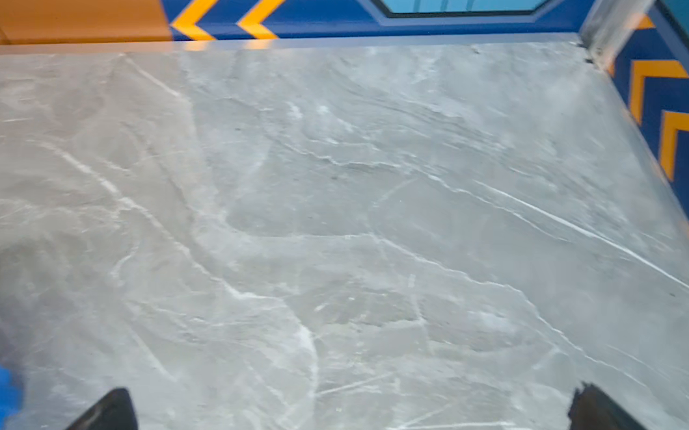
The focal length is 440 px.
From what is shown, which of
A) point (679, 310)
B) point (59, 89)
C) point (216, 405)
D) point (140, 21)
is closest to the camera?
point (216, 405)

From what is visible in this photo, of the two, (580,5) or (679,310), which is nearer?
(679,310)

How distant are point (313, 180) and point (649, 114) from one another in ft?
1.458

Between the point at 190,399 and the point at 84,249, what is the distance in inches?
6.50

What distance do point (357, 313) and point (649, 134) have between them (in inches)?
17.72

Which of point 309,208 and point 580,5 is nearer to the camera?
point 309,208

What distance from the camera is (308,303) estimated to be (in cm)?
39.6

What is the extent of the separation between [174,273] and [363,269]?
0.553ft

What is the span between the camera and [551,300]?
0.404 m

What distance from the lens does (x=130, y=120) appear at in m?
0.476

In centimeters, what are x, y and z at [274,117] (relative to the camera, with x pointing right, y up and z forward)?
(-7.8, 10.6, 48.6)

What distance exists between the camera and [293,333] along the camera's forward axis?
38.5 centimetres

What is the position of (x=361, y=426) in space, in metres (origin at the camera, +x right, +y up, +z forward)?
(0.014, -0.149, 0.356)

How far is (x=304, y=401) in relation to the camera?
362 millimetres

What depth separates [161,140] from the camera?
466mm

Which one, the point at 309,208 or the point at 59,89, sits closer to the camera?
the point at 309,208

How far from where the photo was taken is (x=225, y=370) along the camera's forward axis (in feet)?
1.214

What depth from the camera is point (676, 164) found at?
51.2 centimetres

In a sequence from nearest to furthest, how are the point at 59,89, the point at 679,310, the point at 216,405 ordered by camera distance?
the point at 216,405 < the point at 679,310 < the point at 59,89

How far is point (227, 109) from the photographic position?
48.9cm

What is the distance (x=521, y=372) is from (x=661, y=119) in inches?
14.56

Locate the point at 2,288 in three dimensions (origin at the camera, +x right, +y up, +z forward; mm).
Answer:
(-291, -56, 392)

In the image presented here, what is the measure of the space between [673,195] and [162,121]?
0.604 meters
